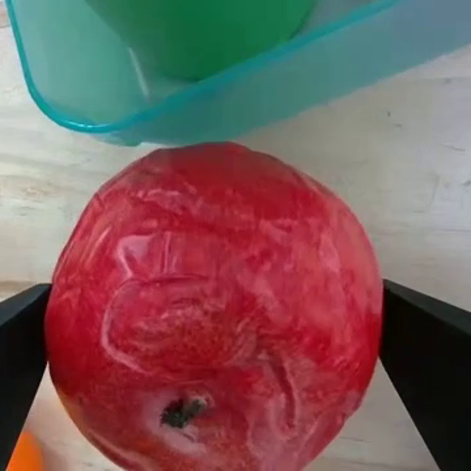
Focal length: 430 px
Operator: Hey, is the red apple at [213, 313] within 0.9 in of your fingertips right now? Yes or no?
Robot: no
